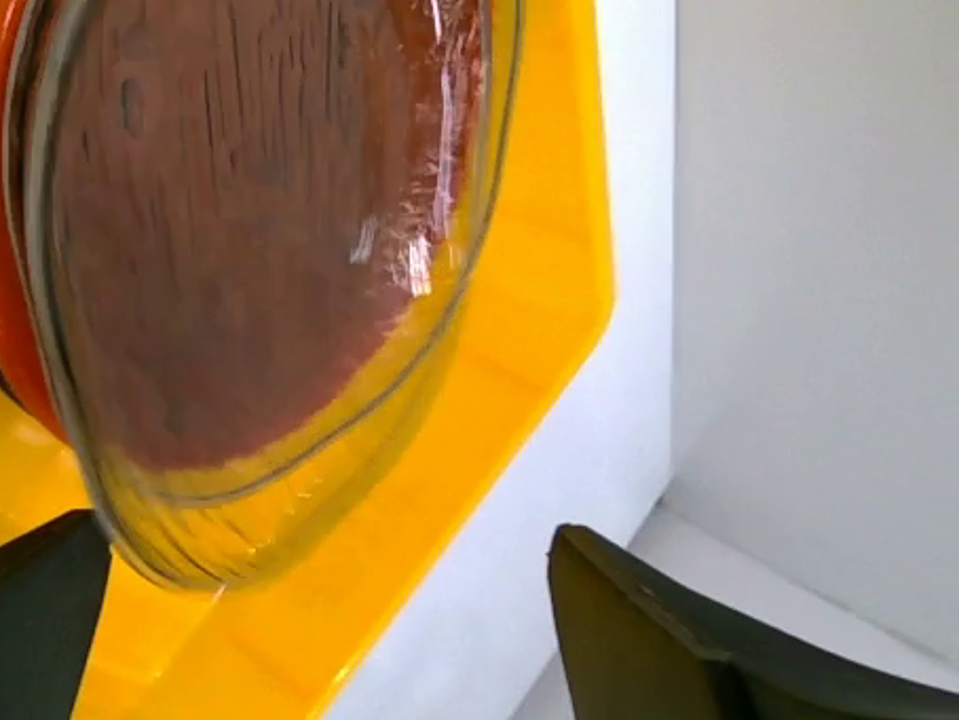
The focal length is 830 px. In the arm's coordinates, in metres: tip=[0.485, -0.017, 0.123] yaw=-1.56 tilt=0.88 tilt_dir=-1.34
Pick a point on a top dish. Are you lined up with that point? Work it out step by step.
Top dish: at (254, 201)
Where the gripper would land if it went straight down: (151, 421)
Gap right in the picture ≈ 0.034 m
Gap up in the picture ≈ 0.037 m
Picture right, in the arm's axes = (cos(yaw), sin(yaw)) = (cos(-1.56), sin(-1.56)) = (0.011, -1.000)
Picture up, in the arm's axes = (-sin(yaw), cos(yaw)) = (1.000, 0.011)
Move = gap right × picture right + gap up × picture up = 0.034 × (0.011, -1.000) + 0.037 × (1.000, 0.011) = (0.037, -0.034) m
Goal = tip + move = (0.485, -0.017) + (0.037, -0.034) = (0.522, -0.051) m
Length of the move = √(0.037² + (-0.034)²) = 0.050 m
Lined up (within 0.02 m)? 0.050 ≥ 0.02, so no
